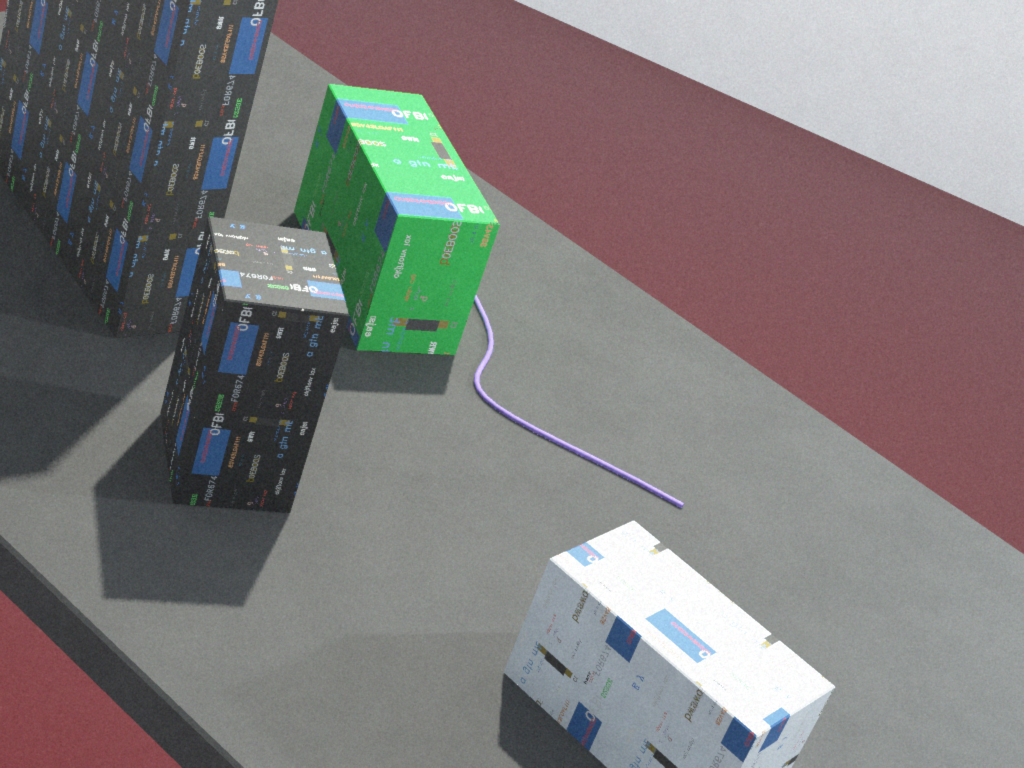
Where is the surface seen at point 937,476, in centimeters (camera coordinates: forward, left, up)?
(302.9, -70.6, -15.3)

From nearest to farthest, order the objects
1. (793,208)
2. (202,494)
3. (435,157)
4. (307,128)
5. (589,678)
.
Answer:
1. (589,678)
2. (202,494)
3. (435,157)
4. (307,128)
5. (793,208)

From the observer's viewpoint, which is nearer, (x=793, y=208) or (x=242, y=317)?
(x=242, y=317)

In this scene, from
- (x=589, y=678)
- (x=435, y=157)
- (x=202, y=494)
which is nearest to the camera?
(x=589, y=678)

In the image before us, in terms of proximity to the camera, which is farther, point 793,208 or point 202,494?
point 793,208

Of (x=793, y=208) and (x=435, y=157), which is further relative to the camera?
(x=793, y=208)

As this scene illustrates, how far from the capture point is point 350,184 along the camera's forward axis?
1.13m

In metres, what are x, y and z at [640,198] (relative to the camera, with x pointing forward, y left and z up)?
(3.555, -0.250, 0.361)

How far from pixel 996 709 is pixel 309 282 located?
44.7 cm

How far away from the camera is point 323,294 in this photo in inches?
35.68

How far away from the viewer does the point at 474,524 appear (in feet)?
3.30

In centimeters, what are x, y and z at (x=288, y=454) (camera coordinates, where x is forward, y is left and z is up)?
(94.2, 11.5, -3.6)

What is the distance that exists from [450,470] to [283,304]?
193mm

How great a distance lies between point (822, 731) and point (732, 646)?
0.12 metres

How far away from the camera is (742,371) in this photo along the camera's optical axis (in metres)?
1.24

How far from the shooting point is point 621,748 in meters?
0.87

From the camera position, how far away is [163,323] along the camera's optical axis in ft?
3.48

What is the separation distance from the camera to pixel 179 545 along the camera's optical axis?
919 mm

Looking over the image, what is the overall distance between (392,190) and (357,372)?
4.36 inches

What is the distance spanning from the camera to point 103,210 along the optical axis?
1.04 metres

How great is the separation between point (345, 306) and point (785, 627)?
0.31m

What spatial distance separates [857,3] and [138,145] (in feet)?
10.39

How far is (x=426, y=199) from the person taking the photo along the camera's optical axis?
1088 mm
